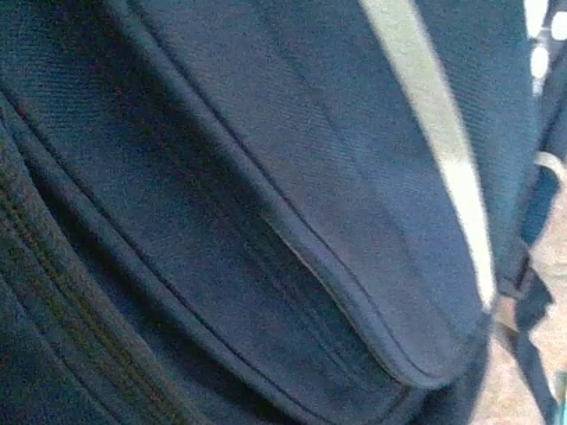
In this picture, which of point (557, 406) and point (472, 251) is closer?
point (472, 251)

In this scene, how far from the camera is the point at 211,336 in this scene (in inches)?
5.36

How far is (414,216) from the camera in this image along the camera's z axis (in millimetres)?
170

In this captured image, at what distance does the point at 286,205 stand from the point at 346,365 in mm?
66

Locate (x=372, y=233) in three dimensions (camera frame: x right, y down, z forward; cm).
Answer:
(2.5, 0.6, 15.8)

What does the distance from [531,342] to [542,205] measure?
0.19m

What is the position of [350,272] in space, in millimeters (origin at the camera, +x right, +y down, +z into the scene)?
(18, 17, 153)

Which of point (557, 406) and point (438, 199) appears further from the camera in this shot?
point (557, 406)

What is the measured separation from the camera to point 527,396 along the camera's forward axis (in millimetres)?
444

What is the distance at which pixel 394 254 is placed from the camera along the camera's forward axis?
0.550ft

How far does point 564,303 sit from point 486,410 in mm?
193

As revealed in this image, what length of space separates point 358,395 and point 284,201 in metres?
0.08

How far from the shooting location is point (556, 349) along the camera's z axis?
50.4 cm

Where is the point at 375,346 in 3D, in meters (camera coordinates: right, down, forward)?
(0.029, 0.042, 0.170)

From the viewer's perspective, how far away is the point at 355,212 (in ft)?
0.50

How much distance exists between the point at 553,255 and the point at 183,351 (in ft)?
1.48

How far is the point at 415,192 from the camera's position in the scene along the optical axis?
169mm

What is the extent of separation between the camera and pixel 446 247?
0.607ft

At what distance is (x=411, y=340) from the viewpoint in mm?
180

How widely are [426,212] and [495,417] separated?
28.7 centimetres
